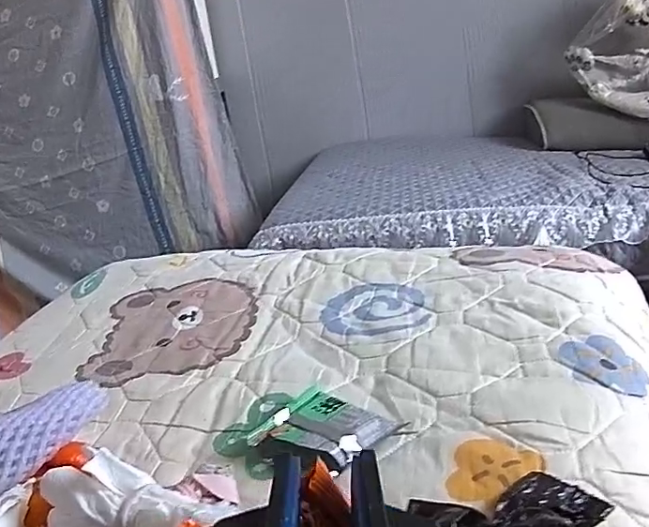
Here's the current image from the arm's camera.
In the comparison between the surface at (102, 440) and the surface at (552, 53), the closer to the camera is the surface at (102, 440).
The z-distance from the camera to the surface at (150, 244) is 1.81m.
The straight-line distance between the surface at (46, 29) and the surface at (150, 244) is 0.81m.
